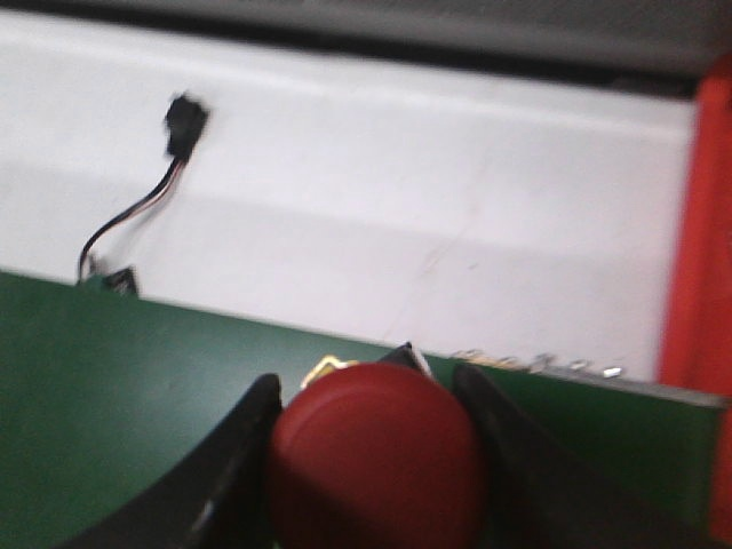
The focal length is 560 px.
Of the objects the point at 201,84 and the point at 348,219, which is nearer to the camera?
the point at 348,219

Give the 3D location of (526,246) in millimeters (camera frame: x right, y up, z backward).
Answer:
(92, 8, -316)

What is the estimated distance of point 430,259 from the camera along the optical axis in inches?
12.65

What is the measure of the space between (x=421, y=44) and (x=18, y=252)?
283mm

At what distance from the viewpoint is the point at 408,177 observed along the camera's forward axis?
0.336m

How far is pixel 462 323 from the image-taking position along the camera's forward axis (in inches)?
12.16

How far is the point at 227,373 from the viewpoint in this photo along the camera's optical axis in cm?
25.0

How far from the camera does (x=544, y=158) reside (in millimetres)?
328

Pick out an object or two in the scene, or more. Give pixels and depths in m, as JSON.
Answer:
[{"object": "red tray", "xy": [700, 263], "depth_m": 0.297}, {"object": "red button", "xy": [375, 454], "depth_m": 0.084}, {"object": "black plug", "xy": [173, 138], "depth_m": 0.355}, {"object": "green belt", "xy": [103, 378], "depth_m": 0.258}]

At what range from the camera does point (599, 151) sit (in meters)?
0.324

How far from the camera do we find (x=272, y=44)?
37.3 centimetres

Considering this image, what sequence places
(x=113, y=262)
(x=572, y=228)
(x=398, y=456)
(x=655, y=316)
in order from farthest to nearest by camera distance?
1. (x=113, y=262)
2. (x=572, y=228)
3. (x=655, y=316)
4. (x=398, y=456)

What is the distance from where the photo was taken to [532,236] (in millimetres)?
317

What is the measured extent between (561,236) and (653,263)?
4.9 cm

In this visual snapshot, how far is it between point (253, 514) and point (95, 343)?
208 millimetres

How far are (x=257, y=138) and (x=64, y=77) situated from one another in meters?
0.149

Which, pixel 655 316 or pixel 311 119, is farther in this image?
pixel 311 119

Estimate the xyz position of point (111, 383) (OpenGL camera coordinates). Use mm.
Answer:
(-113, -55, -256)
